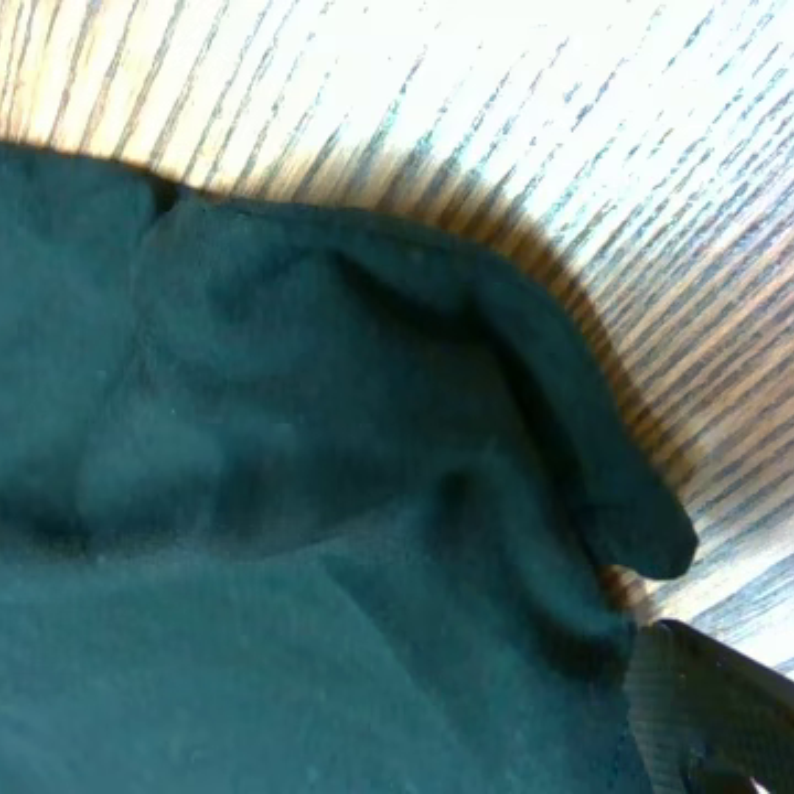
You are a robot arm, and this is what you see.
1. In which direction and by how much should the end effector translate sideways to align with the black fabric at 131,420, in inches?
1.5 to the left
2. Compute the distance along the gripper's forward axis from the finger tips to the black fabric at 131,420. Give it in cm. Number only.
7.7
